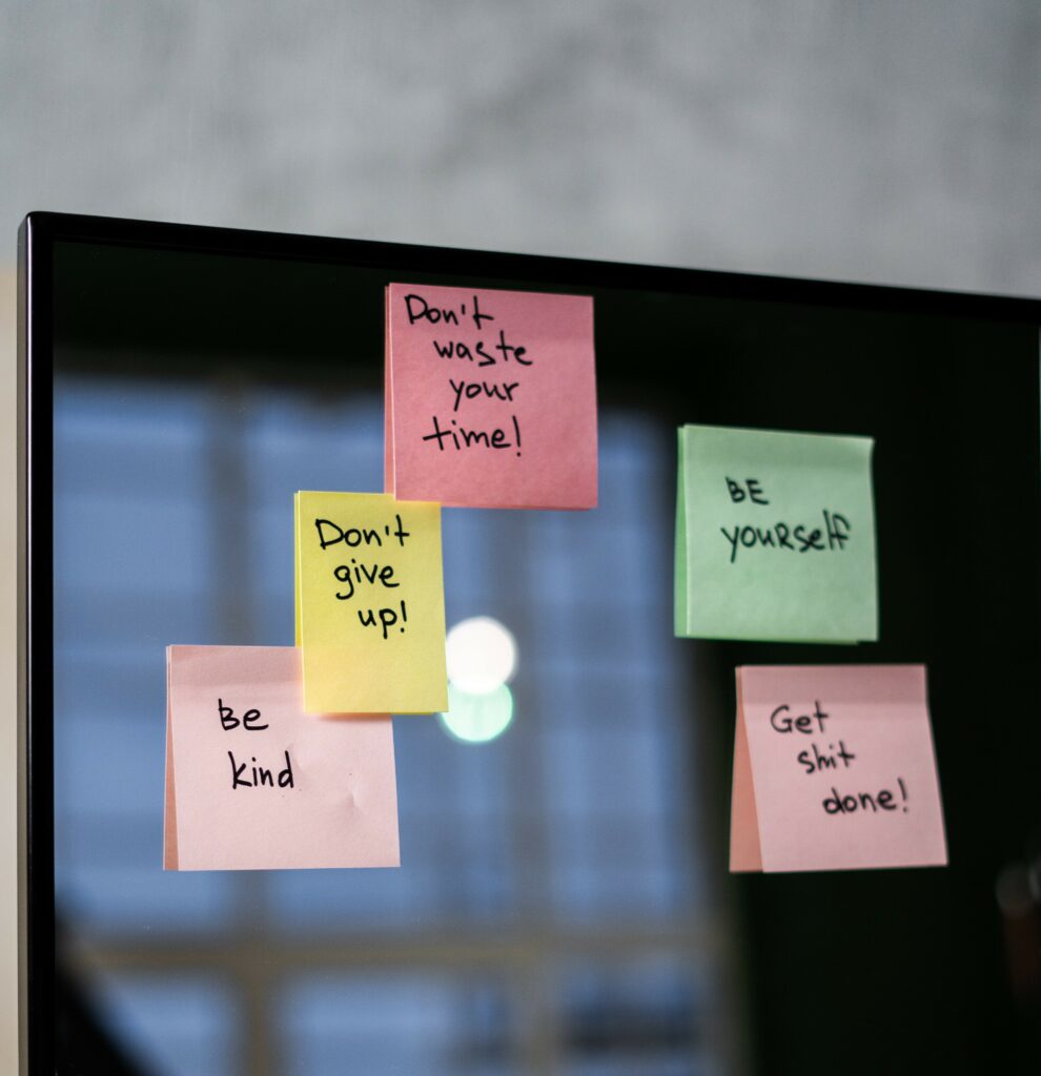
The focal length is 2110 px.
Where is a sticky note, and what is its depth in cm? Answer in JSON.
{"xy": [269, 769], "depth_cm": 69.9}
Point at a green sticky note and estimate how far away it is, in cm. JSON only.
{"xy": [775, 536], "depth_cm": 78.1}
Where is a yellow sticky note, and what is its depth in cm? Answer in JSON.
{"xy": [369, 603], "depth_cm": 71.8}
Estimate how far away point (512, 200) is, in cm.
86.1
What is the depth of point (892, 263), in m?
0.91
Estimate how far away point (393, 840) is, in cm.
71.8
